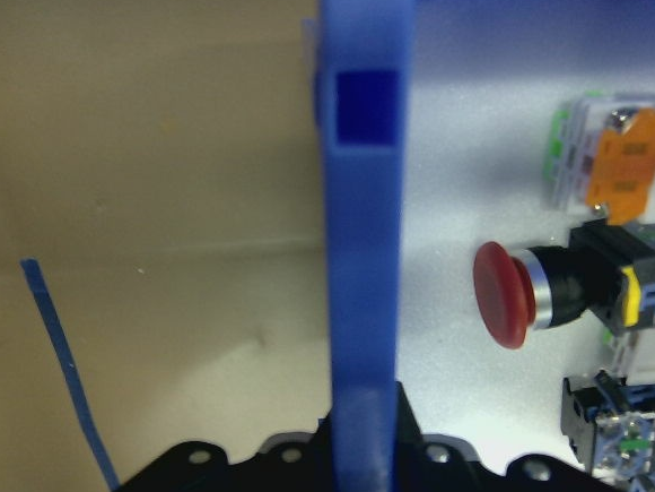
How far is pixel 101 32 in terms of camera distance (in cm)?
23.6

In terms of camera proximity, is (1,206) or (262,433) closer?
(1,206)

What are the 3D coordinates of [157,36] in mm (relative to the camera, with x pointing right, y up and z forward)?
(-78, 96, 238)

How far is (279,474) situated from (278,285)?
7.86 inches

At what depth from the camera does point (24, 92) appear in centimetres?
24.7

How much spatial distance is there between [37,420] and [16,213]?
15.1 centimetres

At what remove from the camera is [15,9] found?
0.230 metres

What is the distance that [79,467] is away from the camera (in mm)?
365

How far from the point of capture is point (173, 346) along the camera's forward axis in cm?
32.0

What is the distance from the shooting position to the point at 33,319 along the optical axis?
0.306m

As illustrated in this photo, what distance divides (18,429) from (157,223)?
0.187 m

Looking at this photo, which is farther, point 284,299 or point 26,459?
point 26,459

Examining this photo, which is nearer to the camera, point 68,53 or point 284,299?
point 68,53

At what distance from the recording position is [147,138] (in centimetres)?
26.0

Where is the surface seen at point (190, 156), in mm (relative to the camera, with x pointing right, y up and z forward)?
(-70, 45, 265)

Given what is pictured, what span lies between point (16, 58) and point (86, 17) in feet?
0.131

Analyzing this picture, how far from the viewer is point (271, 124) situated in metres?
0.259

